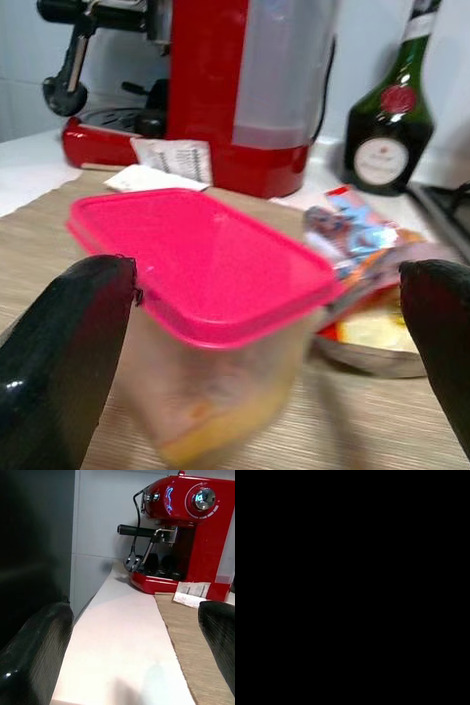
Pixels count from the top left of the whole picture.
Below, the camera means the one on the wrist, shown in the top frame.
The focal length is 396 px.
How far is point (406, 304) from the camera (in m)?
0.101
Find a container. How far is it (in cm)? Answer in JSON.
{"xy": [211, 263], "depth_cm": 13.2}
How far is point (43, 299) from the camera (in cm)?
6.9
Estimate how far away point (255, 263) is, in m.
0.137
